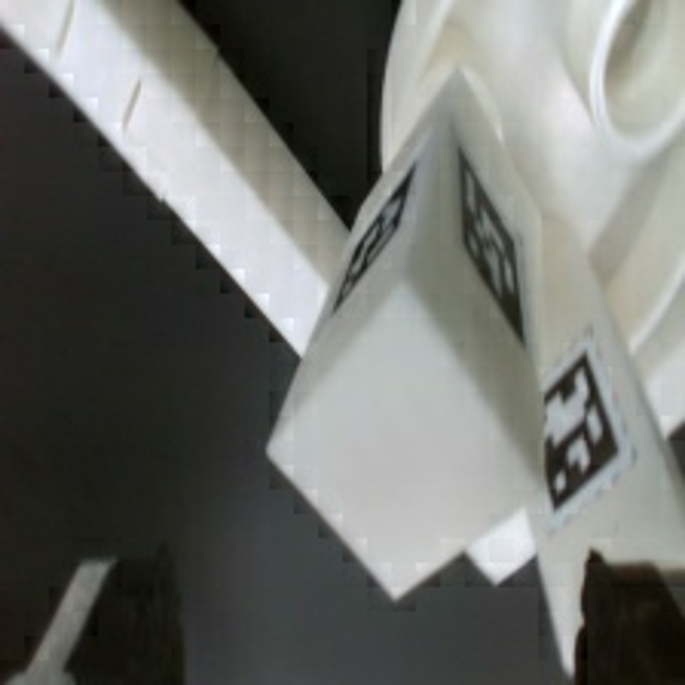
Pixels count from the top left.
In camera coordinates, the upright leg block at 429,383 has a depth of 2.9 inches.
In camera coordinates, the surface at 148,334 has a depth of 8.1 inches.
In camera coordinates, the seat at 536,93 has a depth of 6.1 inches.
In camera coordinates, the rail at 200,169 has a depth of 5.7 inches.
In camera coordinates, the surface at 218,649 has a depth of 11.5 inches.
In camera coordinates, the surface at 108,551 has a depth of 10.2 inches.
